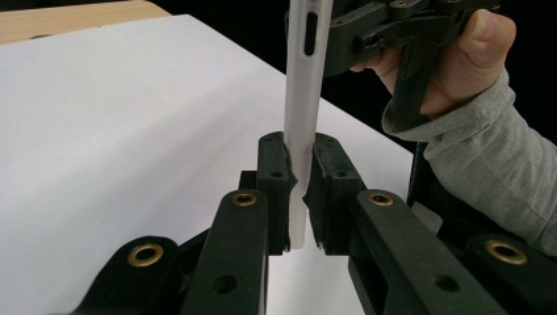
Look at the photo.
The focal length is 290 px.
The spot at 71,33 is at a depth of 37 centimetres.
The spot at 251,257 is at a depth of 6 centimetres.
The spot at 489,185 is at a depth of 27 centimetres.
